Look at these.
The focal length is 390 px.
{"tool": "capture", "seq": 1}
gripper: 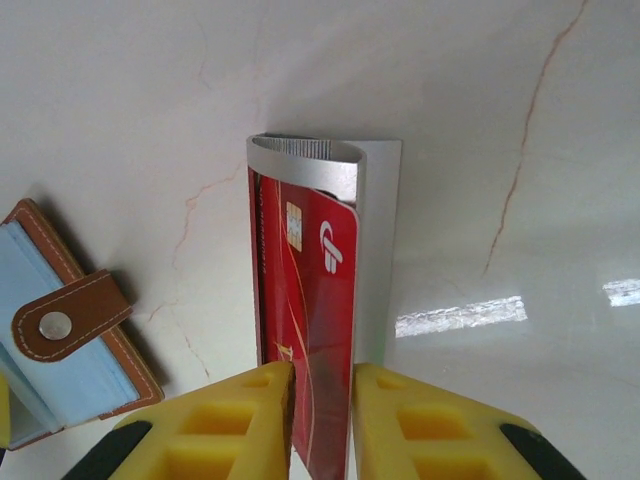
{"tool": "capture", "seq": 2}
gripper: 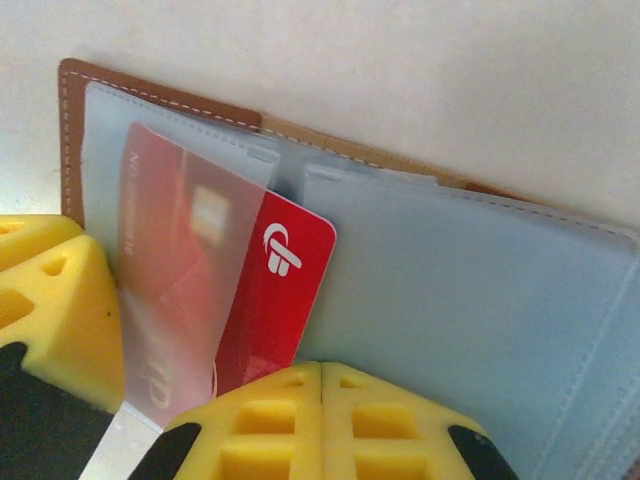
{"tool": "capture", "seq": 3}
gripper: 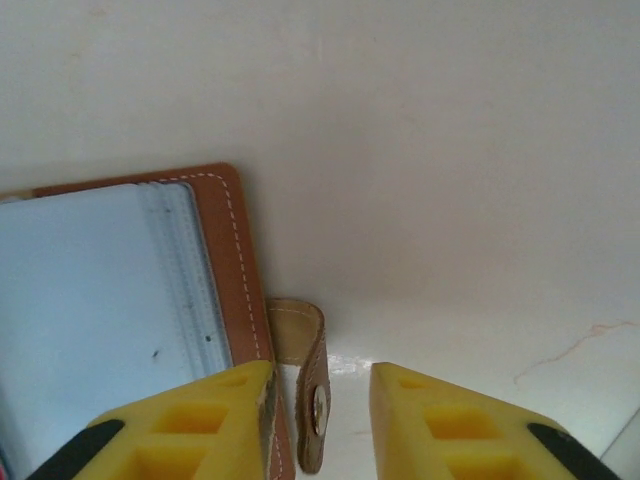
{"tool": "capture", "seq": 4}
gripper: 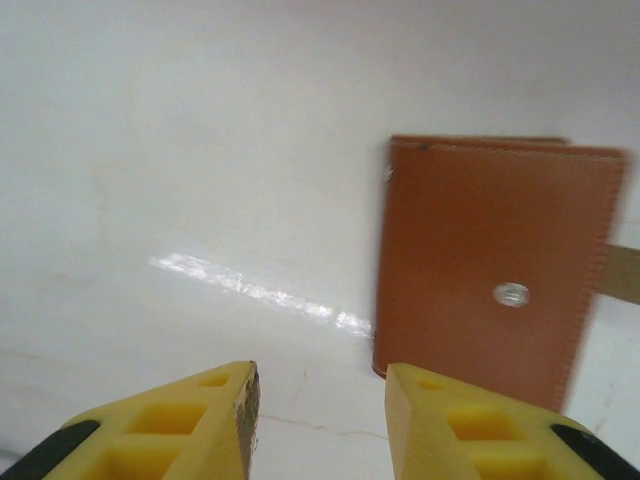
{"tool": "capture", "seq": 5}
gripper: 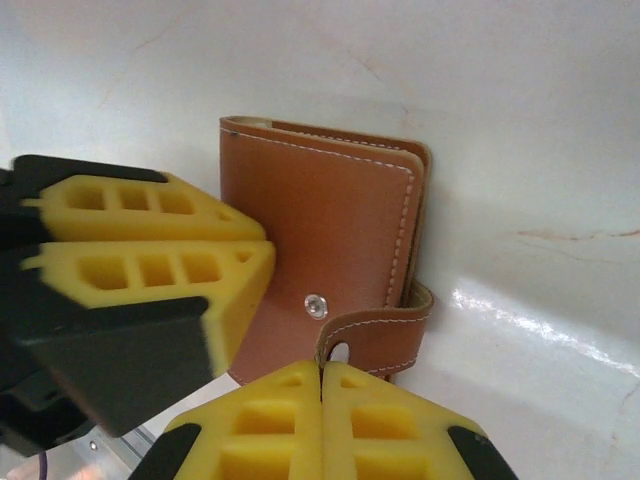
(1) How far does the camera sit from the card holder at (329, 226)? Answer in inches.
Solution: 4.5 inches.
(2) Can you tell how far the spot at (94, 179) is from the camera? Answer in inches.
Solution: 4.4 inches.
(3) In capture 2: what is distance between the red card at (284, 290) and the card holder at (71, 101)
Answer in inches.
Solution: 3.1 inches.
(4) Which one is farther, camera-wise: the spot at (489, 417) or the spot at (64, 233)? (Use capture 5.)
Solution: The spot at (489, 417).
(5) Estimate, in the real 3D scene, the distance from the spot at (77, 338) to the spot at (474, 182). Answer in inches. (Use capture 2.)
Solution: 3.3 inches.
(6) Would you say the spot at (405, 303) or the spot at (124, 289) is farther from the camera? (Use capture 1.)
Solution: The spot at (124, 289).
